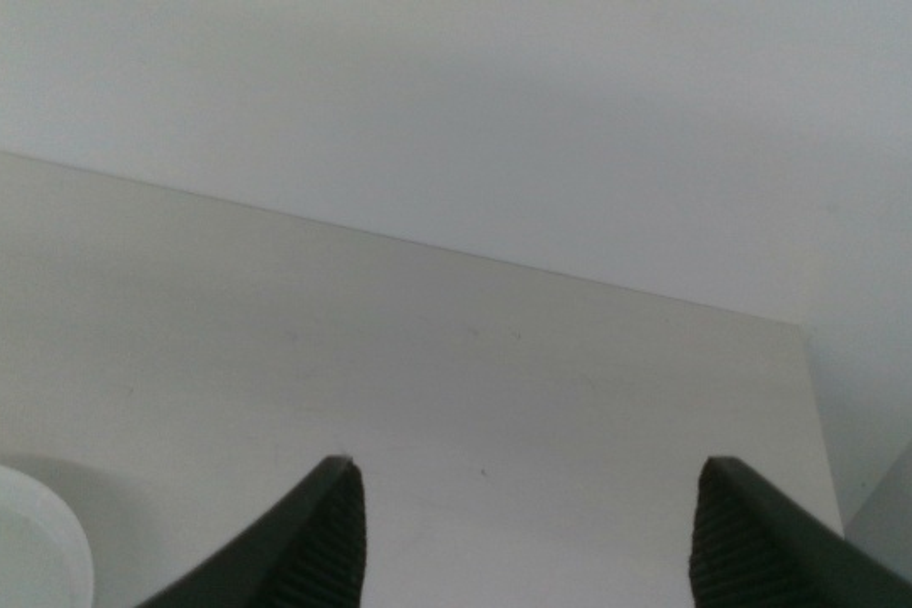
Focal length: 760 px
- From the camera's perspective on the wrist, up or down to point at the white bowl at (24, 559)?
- down
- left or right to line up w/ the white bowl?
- left
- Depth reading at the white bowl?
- about 0.394 meters
